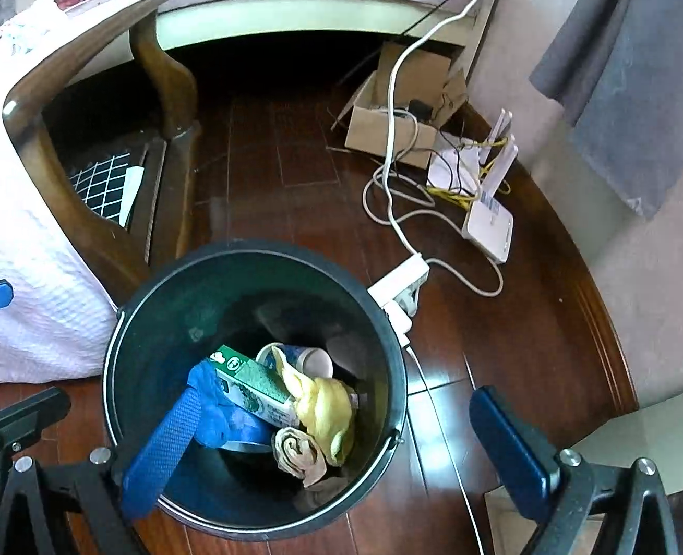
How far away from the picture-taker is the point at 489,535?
0.345 metres

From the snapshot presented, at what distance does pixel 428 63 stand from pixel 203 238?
731mm

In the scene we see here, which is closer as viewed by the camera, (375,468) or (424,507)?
(375,468)

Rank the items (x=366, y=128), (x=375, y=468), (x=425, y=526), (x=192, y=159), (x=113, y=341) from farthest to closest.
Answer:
1. (x=366, y=128)
2. (x=192, y=159)
3. (x=425, y=526)
4. (x=113, y=341)
5. (x=375, y=468)

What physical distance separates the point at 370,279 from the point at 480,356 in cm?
23.7

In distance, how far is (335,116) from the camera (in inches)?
32.06

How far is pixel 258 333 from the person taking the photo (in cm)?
40.0

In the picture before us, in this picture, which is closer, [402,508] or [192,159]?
[402,508]

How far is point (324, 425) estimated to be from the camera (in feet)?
0.935

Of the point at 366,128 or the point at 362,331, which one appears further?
the point at 366,128

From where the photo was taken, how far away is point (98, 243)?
21.9 cm

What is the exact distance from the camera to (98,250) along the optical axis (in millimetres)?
218

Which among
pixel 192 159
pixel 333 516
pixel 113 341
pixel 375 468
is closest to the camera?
pixel 333 516

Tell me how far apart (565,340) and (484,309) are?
0.206 meters

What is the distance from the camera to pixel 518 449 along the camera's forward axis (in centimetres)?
6.8

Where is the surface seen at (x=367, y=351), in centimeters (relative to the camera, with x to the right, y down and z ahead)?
(2.3, 6.5, 27.8)

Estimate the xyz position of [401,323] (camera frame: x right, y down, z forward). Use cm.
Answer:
(8.8, 6.7, 46.1)

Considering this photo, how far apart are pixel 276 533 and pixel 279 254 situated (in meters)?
0.220

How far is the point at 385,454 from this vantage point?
198 millimetres

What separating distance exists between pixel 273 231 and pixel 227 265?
0.324m

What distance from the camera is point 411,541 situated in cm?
34.7

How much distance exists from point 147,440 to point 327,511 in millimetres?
156

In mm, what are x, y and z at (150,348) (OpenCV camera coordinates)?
(-182, 66, 262)
